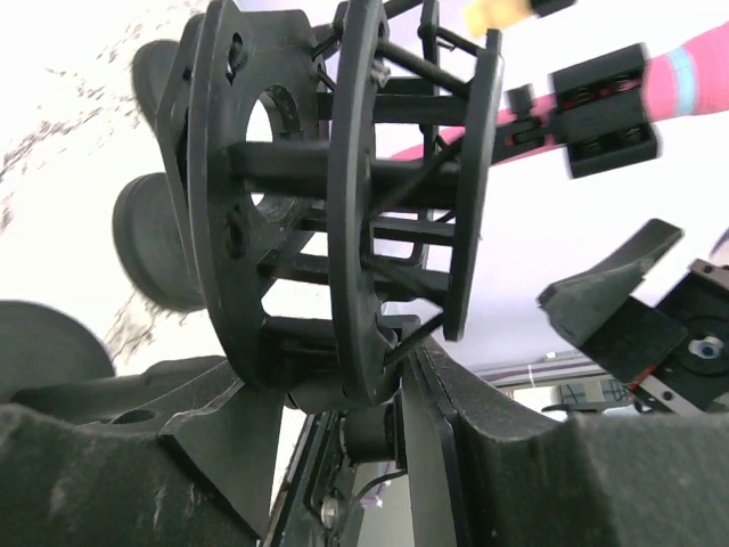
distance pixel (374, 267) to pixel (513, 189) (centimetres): 59
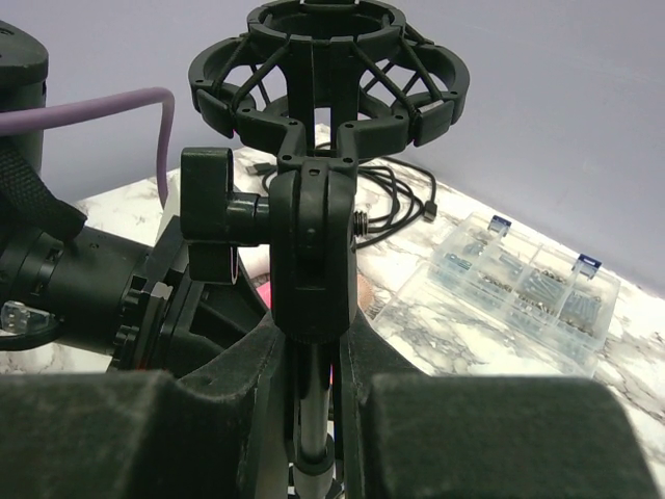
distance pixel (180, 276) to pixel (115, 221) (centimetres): 40
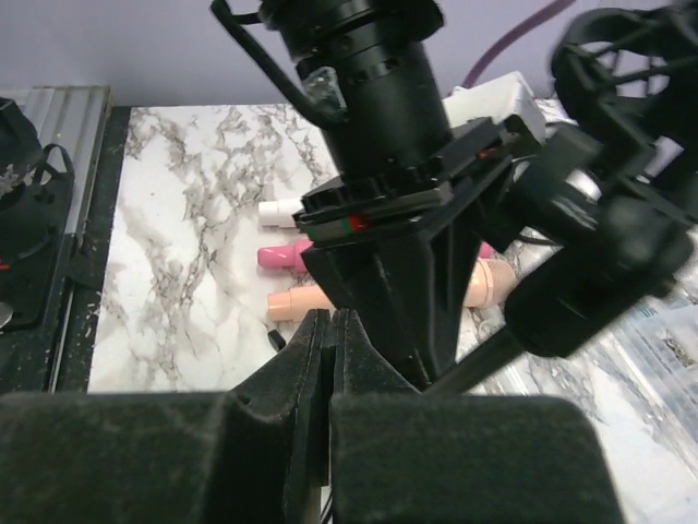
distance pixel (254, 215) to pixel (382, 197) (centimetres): 34
